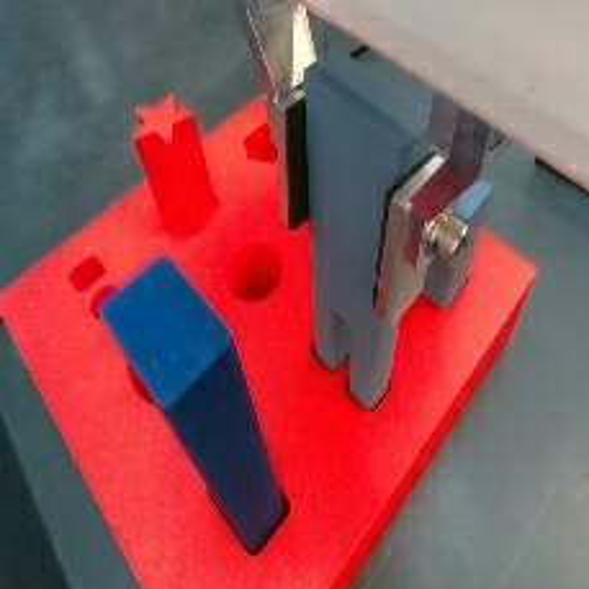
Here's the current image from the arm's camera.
How far away does the blue block seen at (181, 351) sit from the point where this was shot? I need it in millimeters. Return JSON. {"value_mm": 94}
Say the depth of the red board seen at (343, 469). I need it in millimeters. Return JSON. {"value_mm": 185}
Measure the blue block seen at (181, 351) for me, longest side. I need it in millimeters. Return JSON. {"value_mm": 101}
